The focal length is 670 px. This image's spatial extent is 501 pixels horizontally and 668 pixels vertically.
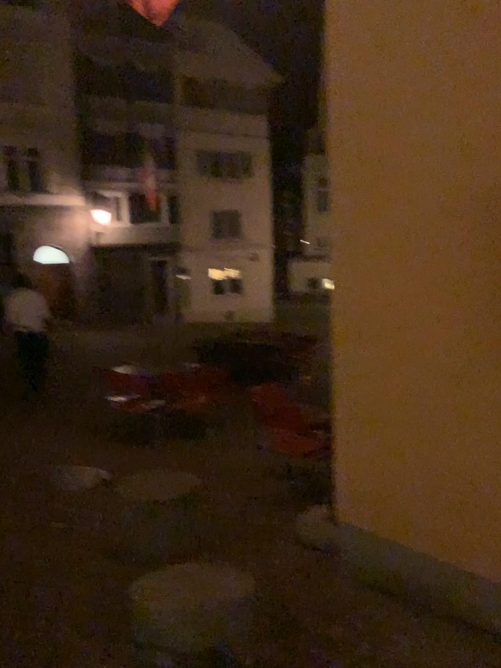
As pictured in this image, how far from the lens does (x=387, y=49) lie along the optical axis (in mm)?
2795

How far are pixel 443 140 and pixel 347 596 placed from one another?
205 cm

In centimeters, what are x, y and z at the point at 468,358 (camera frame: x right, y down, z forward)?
(87, 10, 270)

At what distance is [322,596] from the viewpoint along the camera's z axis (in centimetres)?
312

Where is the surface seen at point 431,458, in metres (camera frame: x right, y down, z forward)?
(0.77, 0.53, 2.88)

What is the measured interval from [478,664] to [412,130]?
6.88 ft

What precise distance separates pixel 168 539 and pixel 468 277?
2282 millimetres

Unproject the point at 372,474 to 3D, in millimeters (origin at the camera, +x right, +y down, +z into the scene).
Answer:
(572, 661, 3154)

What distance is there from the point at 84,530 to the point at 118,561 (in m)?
0.62

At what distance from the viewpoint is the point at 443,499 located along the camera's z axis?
2.85 metres

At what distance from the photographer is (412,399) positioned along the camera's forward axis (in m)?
2.92

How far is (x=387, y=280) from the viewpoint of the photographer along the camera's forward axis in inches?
116

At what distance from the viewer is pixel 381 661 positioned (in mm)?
2590

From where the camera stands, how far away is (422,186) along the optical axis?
2.75m

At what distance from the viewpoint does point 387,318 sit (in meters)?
2.98

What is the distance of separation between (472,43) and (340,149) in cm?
69

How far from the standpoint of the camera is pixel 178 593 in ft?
7.93
